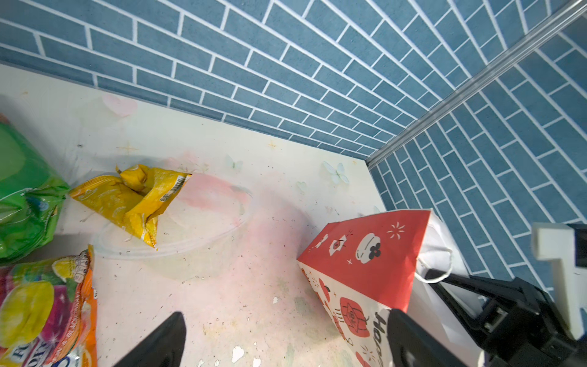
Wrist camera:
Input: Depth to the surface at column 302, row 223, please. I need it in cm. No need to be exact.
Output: approx. 51 cm
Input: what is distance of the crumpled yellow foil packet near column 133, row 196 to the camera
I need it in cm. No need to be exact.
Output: approx. 29 cm
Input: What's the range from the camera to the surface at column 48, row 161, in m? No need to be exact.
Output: approx. 0.29 m
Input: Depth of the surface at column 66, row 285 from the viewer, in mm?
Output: approx. 209 mm
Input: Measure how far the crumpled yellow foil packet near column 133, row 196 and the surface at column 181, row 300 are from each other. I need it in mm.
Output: approx. 157 mm
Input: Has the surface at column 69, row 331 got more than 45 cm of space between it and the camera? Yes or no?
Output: no
